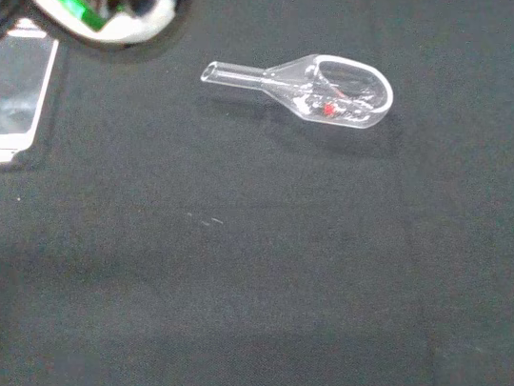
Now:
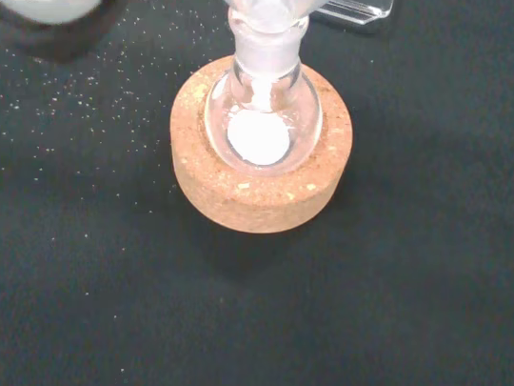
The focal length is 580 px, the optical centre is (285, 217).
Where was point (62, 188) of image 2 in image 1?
out of view
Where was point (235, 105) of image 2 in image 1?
out of view
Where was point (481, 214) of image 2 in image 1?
[144, 342]
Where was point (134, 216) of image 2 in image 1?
out of view
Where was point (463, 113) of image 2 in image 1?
[124, 230]
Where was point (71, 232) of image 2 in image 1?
out of view
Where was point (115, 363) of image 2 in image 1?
out of view
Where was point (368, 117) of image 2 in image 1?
[14, 265]
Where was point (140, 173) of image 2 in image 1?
out of view
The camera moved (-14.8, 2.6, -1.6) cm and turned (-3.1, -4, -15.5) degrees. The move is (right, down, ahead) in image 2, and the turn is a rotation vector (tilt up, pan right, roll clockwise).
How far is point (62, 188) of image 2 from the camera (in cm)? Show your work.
Same point in image 1: out of view, so can't triangulate
Depth ≈ 25.5 cm
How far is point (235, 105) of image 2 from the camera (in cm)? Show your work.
Same point in image 1: out of view, so can't triangulate
Depth ≈ 23.5 cm
